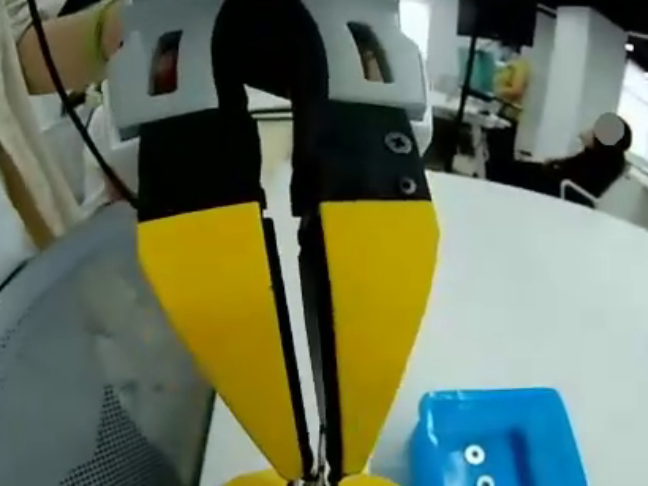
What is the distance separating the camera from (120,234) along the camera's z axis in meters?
0.215

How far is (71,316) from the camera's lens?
167mm

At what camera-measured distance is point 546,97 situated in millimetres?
3059

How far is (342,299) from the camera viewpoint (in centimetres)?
6.3

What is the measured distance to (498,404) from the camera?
0.195 metres

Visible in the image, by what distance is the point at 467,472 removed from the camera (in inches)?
7.30

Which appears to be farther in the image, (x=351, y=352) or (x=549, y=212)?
(x=549, y=212)

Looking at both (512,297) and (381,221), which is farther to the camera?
(512,297)

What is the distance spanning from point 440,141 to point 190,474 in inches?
101.33

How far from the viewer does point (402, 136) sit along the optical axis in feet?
0.220

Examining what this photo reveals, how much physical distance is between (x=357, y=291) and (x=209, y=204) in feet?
0.107

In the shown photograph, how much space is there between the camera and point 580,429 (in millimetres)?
209

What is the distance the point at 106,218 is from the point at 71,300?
66mm

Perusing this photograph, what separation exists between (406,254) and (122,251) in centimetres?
22.0

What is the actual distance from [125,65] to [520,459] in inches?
12.57

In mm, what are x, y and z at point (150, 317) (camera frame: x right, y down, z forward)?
(-130, 52, 221)

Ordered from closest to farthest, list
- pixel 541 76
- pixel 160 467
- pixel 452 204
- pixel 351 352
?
1. pixel 351 352
2. pixel 160 467
3. pixel 452 204
4. pixel 541 76

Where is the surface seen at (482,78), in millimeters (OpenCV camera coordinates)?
(818, -902, 1453)

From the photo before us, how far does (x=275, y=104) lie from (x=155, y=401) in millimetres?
706

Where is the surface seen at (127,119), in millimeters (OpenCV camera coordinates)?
(-40, -28, 58)

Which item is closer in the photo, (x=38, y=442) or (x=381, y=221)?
(x=381, y=221)

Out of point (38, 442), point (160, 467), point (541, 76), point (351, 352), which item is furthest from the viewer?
point (541, 76)

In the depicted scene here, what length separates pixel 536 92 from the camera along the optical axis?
3230 millimetres
